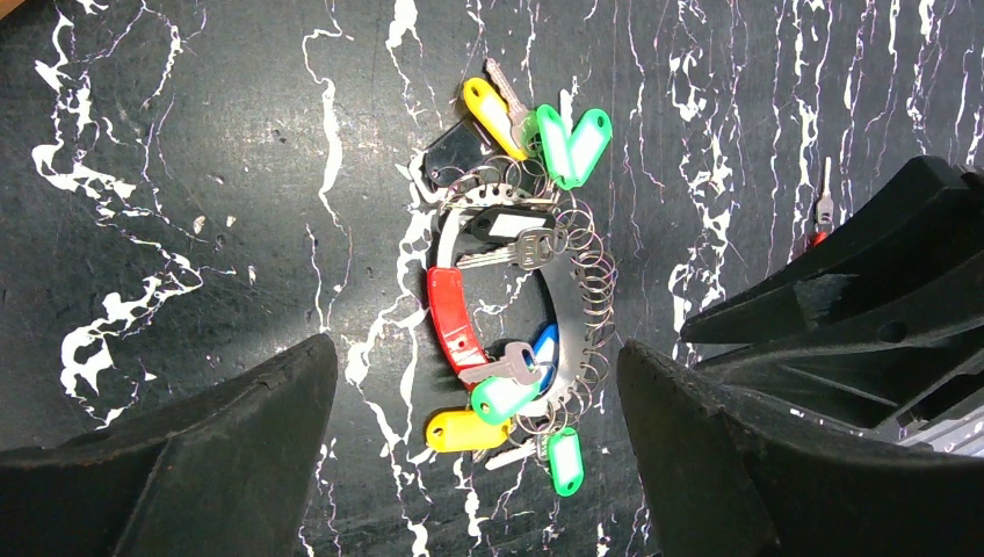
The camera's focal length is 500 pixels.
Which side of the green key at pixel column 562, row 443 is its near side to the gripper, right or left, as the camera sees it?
left
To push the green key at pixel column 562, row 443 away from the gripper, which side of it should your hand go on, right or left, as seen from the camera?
left
